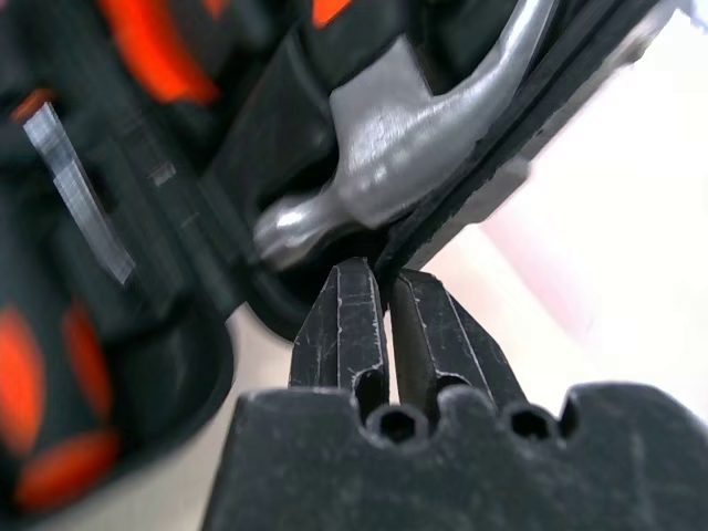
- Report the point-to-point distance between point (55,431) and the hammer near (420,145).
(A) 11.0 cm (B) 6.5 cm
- A
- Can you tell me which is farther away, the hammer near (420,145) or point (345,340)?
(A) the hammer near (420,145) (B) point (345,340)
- A
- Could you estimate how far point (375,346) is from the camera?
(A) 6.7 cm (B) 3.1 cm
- A
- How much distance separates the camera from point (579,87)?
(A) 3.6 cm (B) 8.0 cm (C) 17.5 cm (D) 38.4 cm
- B
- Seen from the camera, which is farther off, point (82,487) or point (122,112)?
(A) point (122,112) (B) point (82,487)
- A
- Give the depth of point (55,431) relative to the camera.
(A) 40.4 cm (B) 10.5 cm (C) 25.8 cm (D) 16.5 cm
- B
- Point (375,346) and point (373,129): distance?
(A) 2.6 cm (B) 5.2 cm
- B
